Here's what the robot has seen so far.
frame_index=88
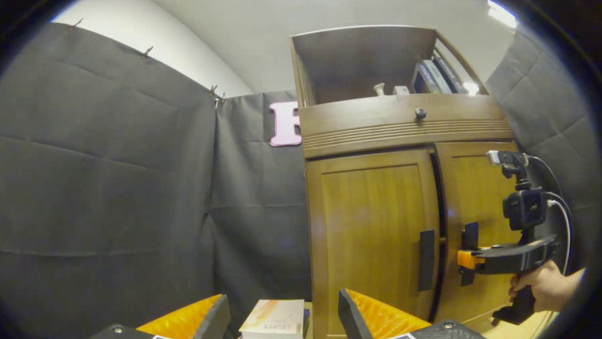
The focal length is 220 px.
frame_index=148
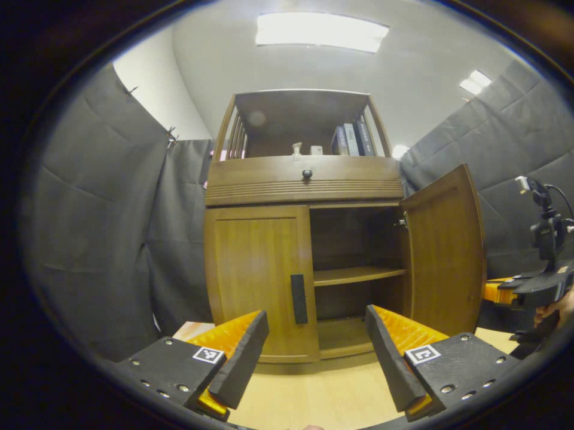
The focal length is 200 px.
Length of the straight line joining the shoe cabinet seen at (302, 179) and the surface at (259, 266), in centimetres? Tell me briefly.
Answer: Around 27 centimeters.
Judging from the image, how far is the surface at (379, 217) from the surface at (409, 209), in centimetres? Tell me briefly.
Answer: 20 centimeters or so.
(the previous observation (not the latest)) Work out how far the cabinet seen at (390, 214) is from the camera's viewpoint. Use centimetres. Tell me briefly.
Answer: 40 centimeters from the camera.
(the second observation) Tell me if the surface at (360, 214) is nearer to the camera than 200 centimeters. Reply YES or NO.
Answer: YES
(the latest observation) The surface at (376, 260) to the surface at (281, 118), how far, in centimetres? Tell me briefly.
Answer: That's roughly 88 centimeters.
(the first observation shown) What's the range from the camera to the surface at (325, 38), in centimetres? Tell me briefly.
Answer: Close to 72 centimeters.
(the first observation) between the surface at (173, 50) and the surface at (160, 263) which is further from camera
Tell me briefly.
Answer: The surface at (173, 50), it's more distant.
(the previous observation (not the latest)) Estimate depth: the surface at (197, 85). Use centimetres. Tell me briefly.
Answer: Maybe 140 centimeters.
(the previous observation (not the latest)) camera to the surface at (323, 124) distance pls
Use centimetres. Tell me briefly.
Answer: 49 centimeters, roughly.
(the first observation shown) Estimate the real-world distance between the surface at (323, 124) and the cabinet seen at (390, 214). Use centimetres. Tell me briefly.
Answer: I get 27 centimeters.
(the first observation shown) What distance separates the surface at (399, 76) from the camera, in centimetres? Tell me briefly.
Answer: Around 85 centimeters.
